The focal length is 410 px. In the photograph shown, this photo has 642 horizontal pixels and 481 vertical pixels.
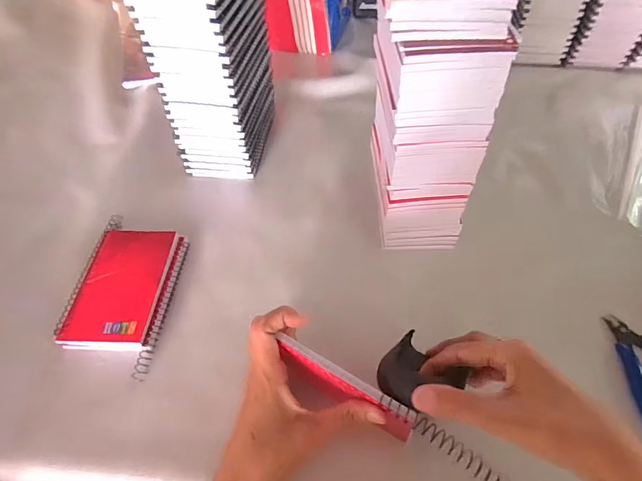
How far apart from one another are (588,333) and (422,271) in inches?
6.76

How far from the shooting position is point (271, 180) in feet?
1.76

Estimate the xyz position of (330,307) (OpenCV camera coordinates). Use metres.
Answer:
(0.010, 0.070, 0.427)

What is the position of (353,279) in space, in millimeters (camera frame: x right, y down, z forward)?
(36, 43, 449)

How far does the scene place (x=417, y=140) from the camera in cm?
35.0

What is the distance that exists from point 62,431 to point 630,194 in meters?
0.64

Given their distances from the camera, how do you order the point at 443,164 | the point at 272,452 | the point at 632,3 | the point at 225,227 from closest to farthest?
1. the point at 272,452
2. the point at 443,164
3. the point at 225,227
4. the point at 632,3

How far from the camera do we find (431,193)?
40.6 centimetres

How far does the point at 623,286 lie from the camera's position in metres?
0.41

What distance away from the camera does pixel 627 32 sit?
0.59 m

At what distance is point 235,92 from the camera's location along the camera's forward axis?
1.467 feet

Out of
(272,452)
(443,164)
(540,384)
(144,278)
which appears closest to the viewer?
(540,384)

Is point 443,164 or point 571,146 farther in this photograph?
point 571,146

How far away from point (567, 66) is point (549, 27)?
0.08 meters

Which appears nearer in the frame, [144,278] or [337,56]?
[144,278]

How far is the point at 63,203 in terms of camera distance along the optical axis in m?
0.51

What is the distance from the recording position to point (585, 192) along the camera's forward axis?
0.48 metres

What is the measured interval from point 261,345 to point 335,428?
0.08m

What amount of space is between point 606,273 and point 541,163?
0.16 metres

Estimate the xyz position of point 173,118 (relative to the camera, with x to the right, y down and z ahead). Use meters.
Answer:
(-0.169, -0.141, 0.481)

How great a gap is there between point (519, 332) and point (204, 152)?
415 millimetres

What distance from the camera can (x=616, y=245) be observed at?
17.31 inches

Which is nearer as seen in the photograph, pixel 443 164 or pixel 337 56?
pixel 443 164
